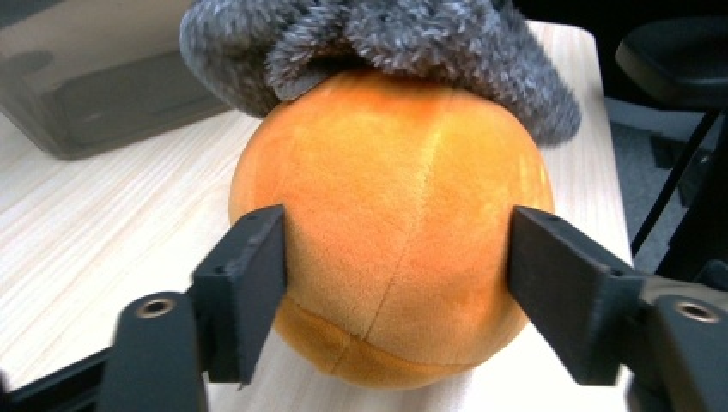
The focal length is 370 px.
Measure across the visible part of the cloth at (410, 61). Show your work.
Physical span ≈ 13.5 cm
Opposite edges: (178, 39), (556, 76)
Span in the image = √((556 - 178)² + (76 - 39)²) = 380 px
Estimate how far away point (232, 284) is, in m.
0.064
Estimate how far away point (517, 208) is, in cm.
9.4
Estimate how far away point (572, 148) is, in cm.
26.6
